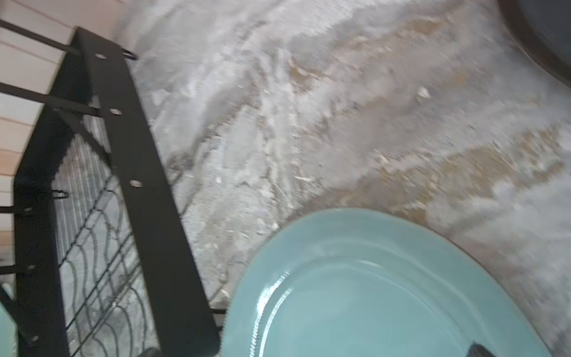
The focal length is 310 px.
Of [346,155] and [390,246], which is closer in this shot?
[390,246]

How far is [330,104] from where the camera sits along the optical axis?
0.761ft

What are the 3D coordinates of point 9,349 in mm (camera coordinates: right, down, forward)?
(-534, 315, 646)

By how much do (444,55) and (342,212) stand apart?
0.11 meters

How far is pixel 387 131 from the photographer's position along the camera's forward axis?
0.654ft

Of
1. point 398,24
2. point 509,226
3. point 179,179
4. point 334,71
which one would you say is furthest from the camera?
point 179,179

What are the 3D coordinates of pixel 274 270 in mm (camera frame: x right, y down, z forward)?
(-7, 63, 227)

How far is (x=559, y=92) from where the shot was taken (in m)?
0.14

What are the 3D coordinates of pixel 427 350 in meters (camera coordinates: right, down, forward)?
(0.081, 0.091, 0.165)

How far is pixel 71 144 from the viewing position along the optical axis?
0.53m

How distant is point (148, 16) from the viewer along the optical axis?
1.474 ft

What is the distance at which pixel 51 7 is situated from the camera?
0.51 metres

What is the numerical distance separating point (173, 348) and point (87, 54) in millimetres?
326

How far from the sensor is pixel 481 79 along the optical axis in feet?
0.55

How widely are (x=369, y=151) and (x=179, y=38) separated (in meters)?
0.29

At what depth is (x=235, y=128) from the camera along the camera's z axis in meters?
0.30

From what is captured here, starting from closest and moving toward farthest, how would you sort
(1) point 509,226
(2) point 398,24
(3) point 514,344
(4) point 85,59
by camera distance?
(3) point 514,344 → (1) point 509,226 → (2) point 398,24 → (4) point 85,59

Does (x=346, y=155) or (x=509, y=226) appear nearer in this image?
(x=509, y=226)

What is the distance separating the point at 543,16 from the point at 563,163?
0.222 ft

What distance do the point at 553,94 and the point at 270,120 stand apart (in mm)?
193

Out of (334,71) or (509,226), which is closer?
(509,226)

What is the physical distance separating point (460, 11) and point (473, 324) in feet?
0.54

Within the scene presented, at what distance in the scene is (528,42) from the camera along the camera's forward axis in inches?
5.65
